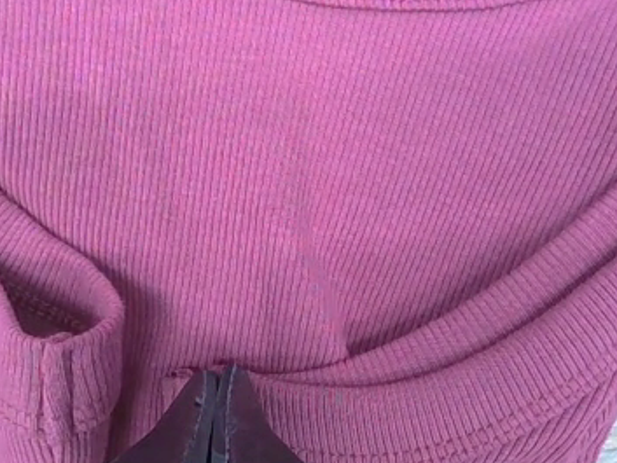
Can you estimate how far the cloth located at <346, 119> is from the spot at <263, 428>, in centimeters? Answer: Approx. 7.0 cm.
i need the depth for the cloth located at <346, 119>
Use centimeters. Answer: Approx. 14.7 cm.
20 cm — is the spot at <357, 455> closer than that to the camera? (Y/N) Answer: Y.
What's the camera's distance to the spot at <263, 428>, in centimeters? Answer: Approx. 10.5 cm.
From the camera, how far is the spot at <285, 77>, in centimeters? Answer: Approx. 14.6 cm.
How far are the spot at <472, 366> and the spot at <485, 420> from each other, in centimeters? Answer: Approx. 1.2 cm.
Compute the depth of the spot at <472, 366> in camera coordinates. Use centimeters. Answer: Approx. 14.8 cm.
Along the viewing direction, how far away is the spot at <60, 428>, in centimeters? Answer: Approx. 13.6 cm.
